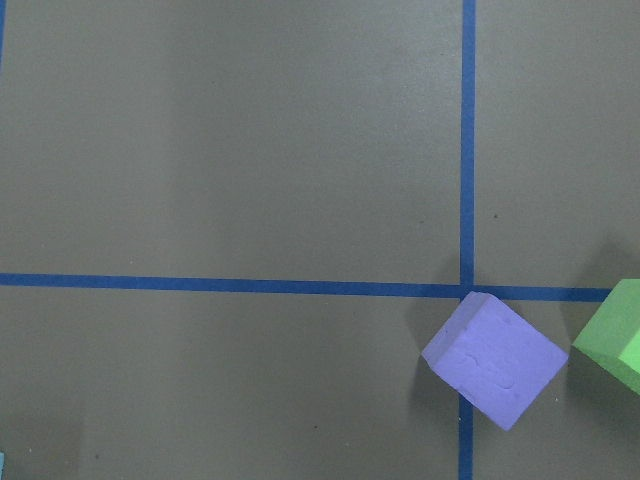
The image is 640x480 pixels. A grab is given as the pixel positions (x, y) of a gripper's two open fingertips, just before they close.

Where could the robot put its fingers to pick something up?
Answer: [[489, 422], [497, 288]]

